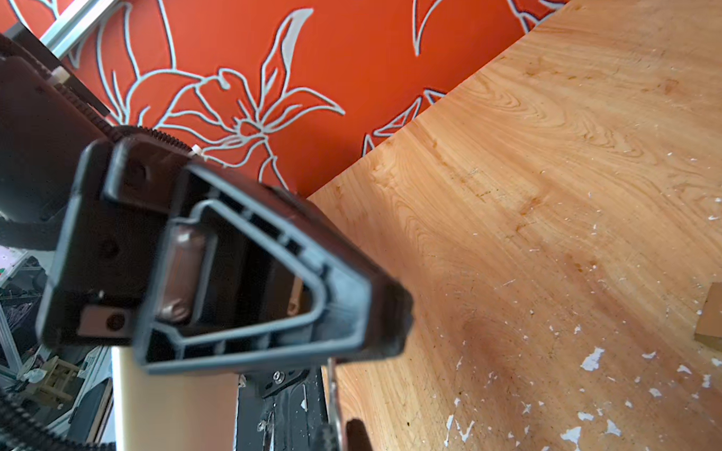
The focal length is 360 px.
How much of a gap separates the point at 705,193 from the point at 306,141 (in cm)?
56.2

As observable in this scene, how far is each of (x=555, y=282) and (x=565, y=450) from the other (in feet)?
0.42

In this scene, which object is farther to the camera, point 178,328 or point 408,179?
point 408,179

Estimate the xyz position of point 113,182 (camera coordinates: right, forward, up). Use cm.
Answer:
(-7.7, 10.6, 1.2)

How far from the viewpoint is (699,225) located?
29.5 cm

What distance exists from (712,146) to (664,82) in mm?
111

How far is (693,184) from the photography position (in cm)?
31.9

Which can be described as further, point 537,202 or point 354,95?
point 354,95

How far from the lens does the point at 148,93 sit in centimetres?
59.4

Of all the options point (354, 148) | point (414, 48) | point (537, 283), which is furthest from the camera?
point (354, 148)

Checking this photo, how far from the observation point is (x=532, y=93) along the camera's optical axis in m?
0.52

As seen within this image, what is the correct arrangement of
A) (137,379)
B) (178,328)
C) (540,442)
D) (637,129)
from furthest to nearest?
(637,129) → (540,442) → (137,379) → (178,328)

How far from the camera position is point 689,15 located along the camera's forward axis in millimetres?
451

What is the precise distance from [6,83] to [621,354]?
14.98 inches

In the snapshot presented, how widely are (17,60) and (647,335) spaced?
391 millimetres

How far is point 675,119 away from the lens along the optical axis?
36.9 centimetres

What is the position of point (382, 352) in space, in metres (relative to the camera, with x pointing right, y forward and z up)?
(0.005, 0.080, -0.027)

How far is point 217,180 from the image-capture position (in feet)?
0.35

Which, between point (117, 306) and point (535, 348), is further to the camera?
point (535, 348)

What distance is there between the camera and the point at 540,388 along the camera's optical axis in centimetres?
27.7

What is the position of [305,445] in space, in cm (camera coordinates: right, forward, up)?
(-5.7, 34.8, -20.6)

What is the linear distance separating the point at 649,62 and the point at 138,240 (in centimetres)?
54.7

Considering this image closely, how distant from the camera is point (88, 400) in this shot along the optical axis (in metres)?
0.62
